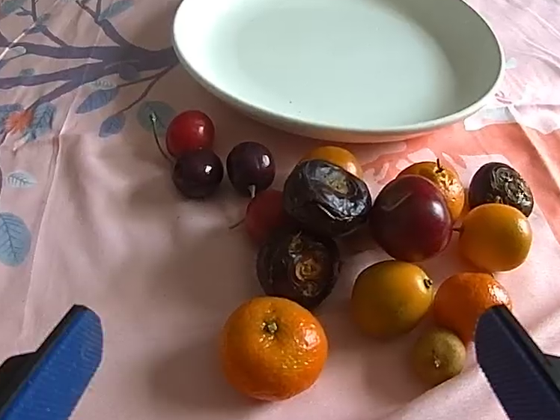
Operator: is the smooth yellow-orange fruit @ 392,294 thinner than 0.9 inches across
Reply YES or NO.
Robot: NO.
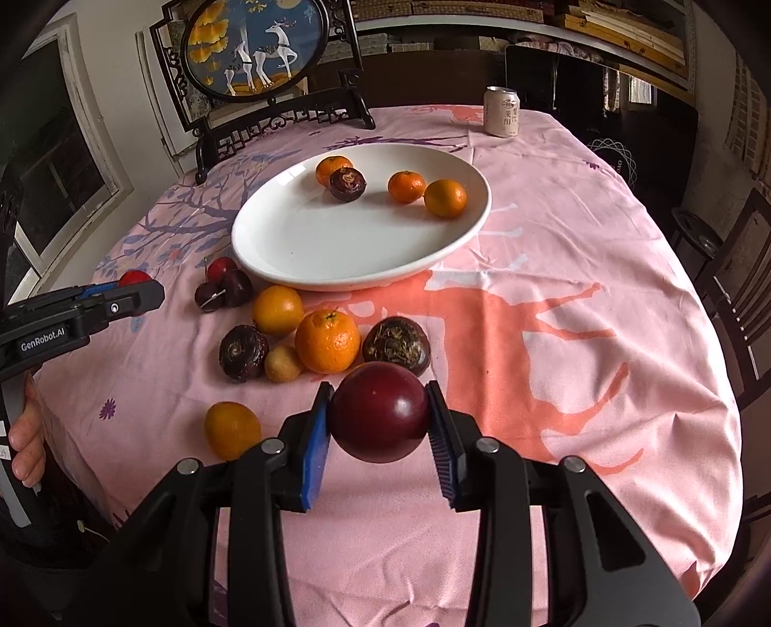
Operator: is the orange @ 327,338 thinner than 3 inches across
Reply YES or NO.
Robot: YES.
